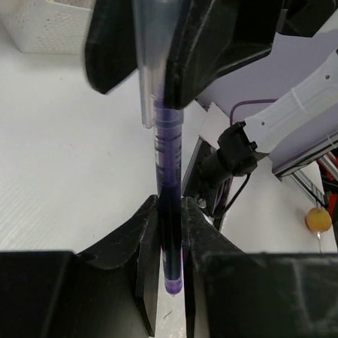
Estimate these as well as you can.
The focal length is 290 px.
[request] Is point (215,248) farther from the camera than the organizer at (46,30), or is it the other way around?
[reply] The organizer at (46,30).
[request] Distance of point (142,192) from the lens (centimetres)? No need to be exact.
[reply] Roughly 49 cm.
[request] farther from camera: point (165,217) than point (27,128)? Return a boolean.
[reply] False
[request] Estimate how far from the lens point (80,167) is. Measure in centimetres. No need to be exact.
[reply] Roughly 43 cm.
